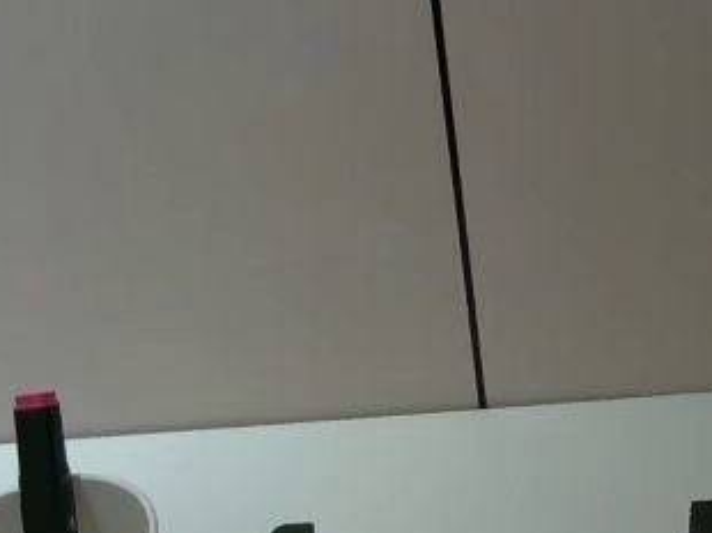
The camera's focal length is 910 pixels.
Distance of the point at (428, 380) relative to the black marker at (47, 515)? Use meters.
0.239 meters

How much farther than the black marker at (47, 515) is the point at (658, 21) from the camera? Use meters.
0.070 meters

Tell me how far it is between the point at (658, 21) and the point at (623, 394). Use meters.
0.213 meters

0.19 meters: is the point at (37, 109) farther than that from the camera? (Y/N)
Y

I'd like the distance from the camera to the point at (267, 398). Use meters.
0.538 meters

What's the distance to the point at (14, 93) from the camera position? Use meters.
0.466 meters

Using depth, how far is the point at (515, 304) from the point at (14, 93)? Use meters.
0.273 meters

